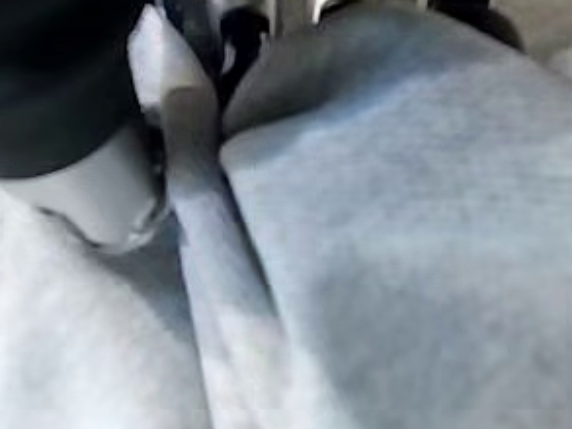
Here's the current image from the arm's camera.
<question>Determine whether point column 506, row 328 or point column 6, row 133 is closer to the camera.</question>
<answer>Point column 6, row 133, I think.</answer>
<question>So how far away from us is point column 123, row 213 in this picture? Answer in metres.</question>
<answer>About 0.091 m from the camera.</answer>
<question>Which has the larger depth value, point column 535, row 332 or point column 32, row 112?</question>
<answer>The farther one is point column 535, row 332.</answer>
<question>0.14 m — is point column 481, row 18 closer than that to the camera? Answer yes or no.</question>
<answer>yes</answer>
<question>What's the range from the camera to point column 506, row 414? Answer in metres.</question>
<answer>Close to 0.099 m.</answer>
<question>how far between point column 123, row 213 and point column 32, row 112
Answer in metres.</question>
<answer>It comes to 0.022 m.</answer>
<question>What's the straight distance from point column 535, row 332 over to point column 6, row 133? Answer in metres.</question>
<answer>It's about 0.084 m.</answer>
